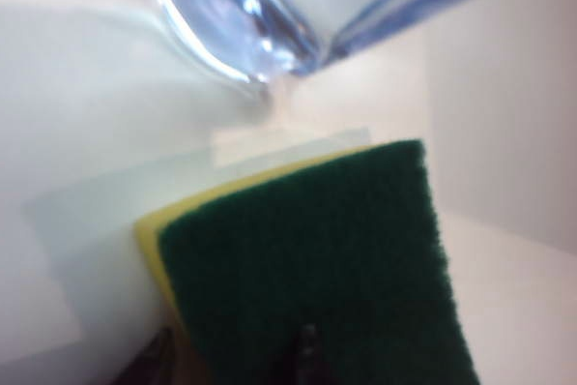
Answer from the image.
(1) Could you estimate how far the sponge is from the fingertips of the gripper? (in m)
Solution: 0.032
